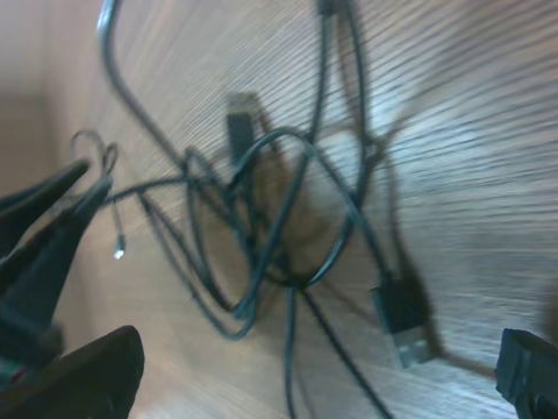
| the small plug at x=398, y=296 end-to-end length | 1.2 in. |
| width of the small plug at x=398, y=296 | 0.6 in. |
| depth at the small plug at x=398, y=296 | 5.1 in. |
